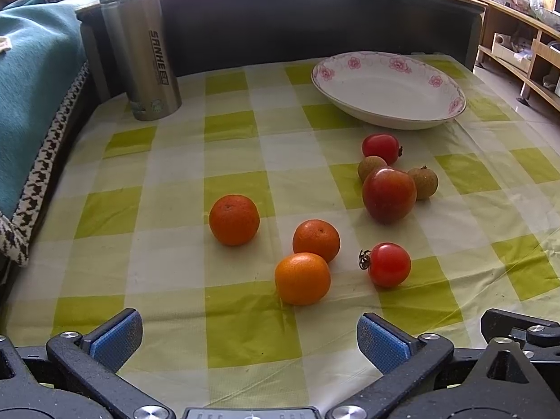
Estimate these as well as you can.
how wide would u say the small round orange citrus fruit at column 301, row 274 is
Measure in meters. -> About 0.032 m
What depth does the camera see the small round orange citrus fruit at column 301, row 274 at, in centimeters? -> About 18.9 cm
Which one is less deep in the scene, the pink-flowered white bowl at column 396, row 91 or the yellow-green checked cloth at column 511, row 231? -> The yellow-green checked cloth
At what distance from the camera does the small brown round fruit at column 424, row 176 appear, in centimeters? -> About 23.8 cm
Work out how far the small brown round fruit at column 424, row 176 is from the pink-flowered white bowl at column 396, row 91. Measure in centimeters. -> About 18.1 cm
